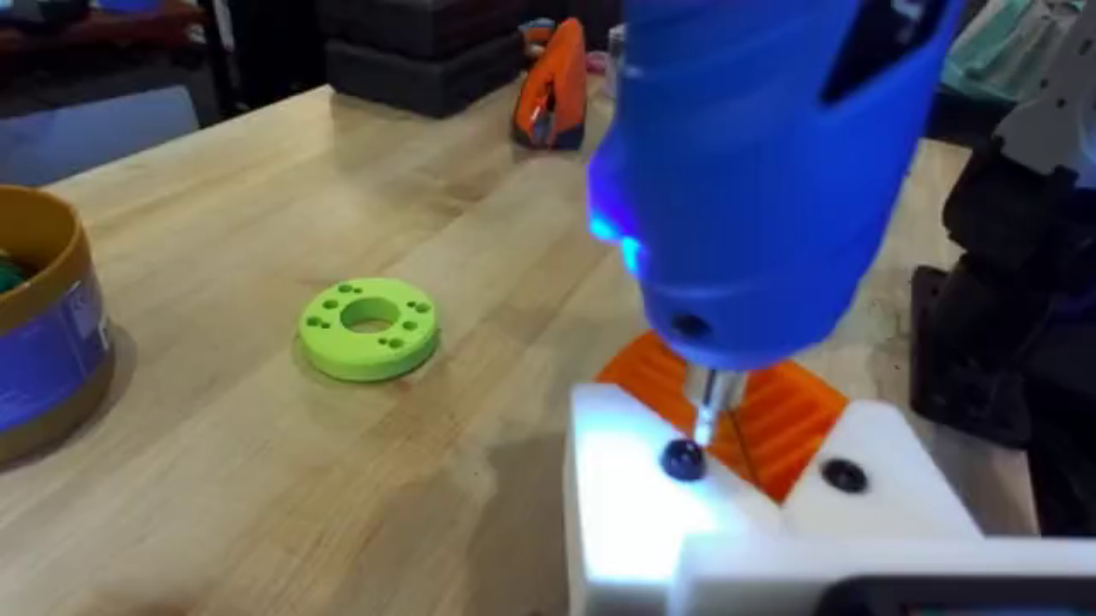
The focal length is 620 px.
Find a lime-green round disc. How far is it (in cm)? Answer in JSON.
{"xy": [370, 325], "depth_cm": 42.9}
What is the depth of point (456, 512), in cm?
32.3
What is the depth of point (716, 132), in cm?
10.5
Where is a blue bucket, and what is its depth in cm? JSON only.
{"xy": [41, 343], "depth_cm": 29.6}
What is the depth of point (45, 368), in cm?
30.3
